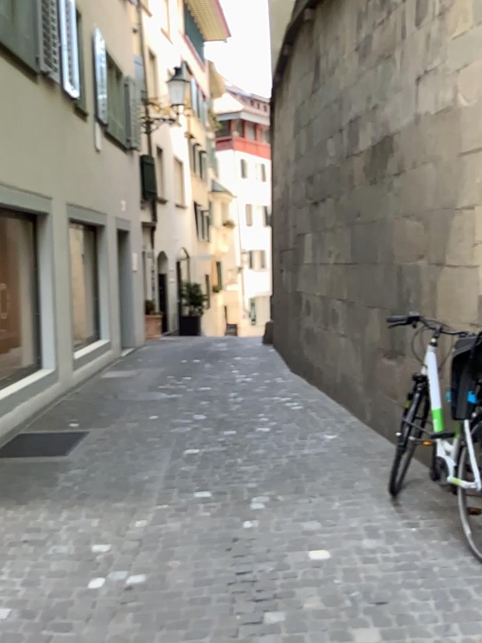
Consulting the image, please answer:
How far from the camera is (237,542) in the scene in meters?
4.55

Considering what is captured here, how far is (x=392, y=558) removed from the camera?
4.17 metres

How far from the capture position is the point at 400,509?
4865 mm

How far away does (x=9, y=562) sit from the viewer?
4362 mm

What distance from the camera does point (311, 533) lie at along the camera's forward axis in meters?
4.59

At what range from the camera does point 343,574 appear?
158 inches

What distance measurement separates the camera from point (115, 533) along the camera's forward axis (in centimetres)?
477

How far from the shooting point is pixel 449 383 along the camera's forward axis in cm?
459

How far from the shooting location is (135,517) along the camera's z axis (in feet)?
16.5
